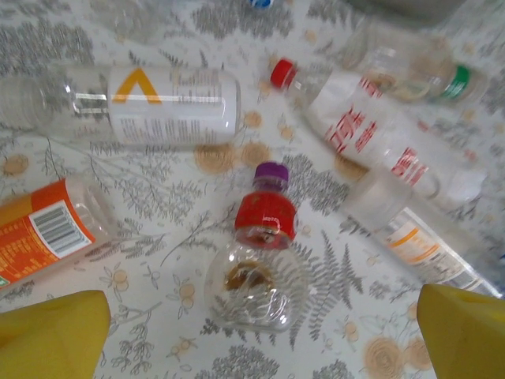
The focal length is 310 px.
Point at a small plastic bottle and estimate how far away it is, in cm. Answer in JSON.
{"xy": [440, 252], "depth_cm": 26.3}
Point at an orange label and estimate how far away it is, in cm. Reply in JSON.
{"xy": [43, 230], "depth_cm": 20.3}
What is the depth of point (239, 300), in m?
0.269
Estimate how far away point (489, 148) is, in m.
0.375
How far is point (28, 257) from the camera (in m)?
0.203
